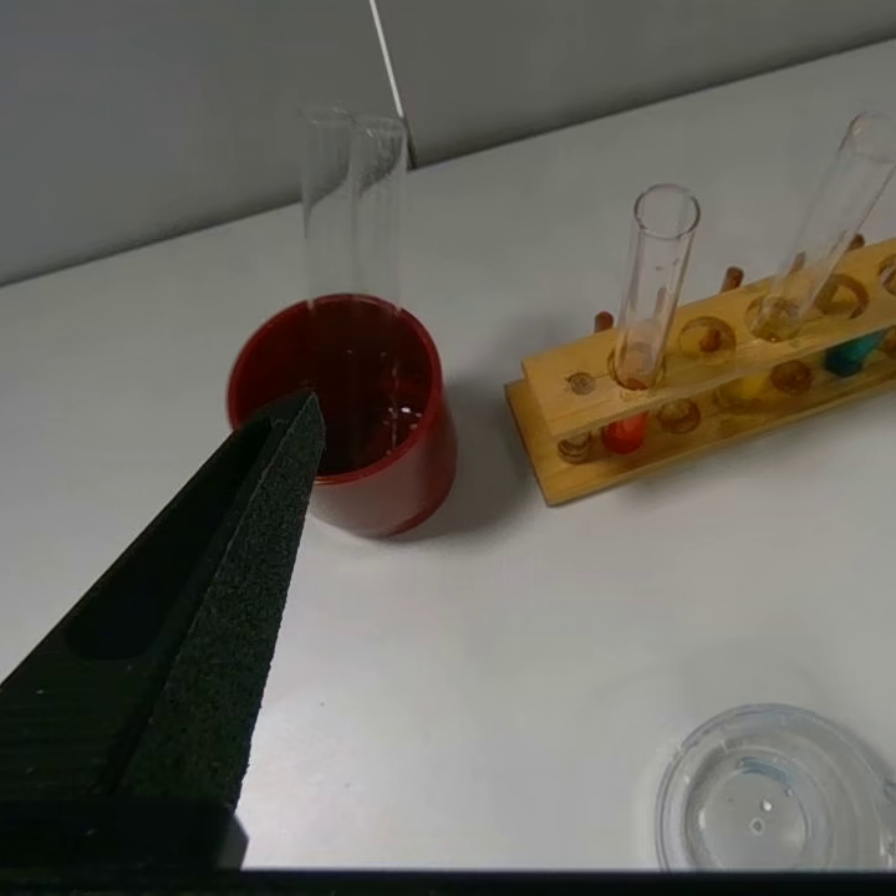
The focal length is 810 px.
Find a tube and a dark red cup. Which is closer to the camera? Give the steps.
Tube: at (871, 147), depth ~ 23.0 cm
Dark red cup: at (341, 346), depth ~ 33.6 cm
Compare the depths: 23.0 < 33.6
Closer: tube
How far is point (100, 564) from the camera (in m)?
0.37
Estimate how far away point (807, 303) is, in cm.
29.6
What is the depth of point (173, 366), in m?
0.41
